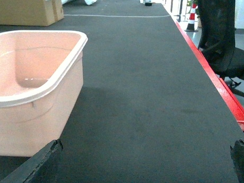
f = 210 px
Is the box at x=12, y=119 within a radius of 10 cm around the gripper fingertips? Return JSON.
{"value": false}
